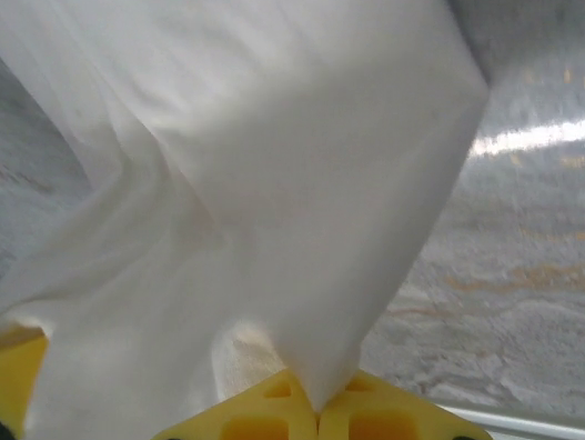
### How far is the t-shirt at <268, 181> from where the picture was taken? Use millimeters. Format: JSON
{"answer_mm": 173}

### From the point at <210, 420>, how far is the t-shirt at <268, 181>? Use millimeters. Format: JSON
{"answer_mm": 113}

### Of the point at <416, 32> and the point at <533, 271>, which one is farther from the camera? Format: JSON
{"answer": "point at <533, 271>"}

